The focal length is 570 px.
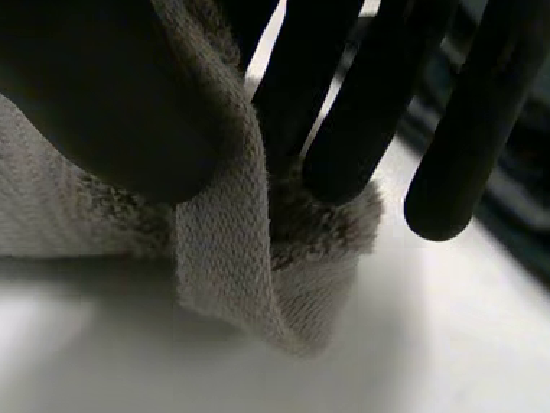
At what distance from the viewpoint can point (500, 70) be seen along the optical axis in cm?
11.8

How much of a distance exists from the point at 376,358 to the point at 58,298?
9.2 centimetres

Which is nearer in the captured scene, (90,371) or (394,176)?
(90,371)

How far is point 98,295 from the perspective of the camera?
0.15 meters

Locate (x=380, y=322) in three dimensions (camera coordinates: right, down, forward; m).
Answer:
(0.034, 0.037, 0.183)

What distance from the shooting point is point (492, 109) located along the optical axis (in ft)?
0.39

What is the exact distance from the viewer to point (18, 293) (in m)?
0.14

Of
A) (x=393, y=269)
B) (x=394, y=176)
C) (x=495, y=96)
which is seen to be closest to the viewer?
(x=495, y=96)

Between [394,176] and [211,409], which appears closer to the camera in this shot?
[211,409]

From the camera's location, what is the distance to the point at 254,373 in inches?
5.85

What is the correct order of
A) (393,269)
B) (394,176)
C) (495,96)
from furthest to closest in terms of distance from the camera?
(394,176) → (393,269) → (495,96)

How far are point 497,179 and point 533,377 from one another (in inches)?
4.15

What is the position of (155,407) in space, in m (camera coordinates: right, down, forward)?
(-0.028, 0.047, 0.131)

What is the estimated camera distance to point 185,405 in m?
0.14

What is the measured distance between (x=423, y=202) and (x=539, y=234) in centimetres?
13.7

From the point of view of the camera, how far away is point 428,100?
303mm

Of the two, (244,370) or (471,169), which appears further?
(244,370)

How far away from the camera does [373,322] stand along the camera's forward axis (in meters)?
0.18

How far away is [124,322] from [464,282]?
5.18 inches

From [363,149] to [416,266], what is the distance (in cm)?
10.1

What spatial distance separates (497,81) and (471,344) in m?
0.10

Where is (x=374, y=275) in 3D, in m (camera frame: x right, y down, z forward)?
(0.035, 0.024, 0.202)

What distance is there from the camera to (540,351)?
196 millimetres
